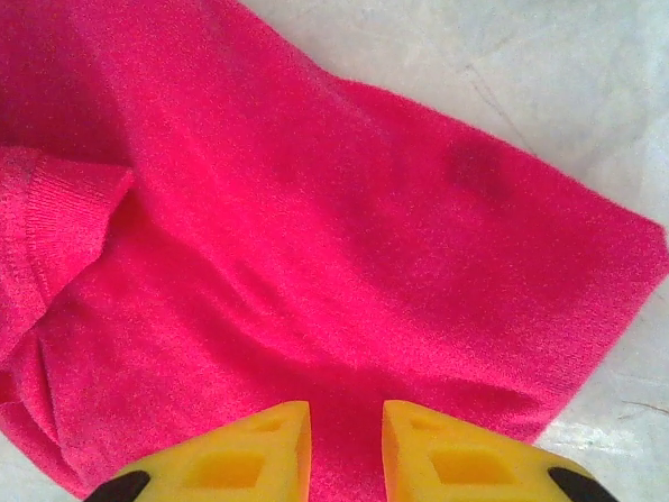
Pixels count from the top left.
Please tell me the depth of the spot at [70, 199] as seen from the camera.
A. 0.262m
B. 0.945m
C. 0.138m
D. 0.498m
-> C.
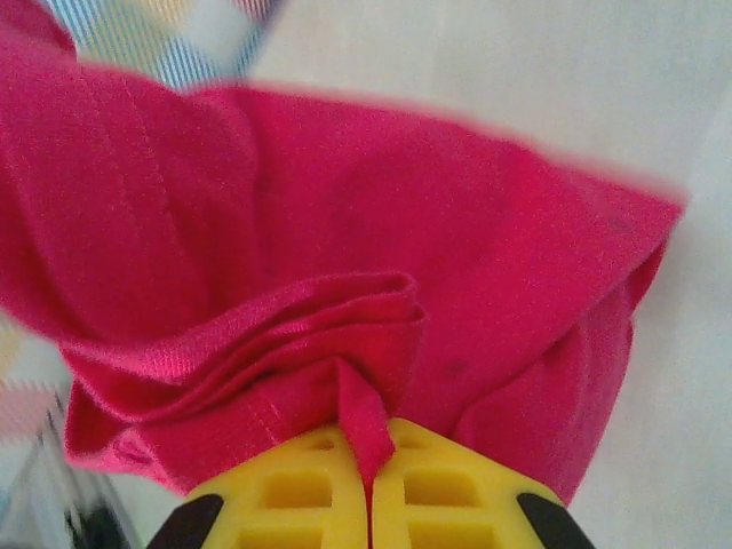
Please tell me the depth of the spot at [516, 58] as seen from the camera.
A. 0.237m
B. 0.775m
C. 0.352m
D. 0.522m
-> C.
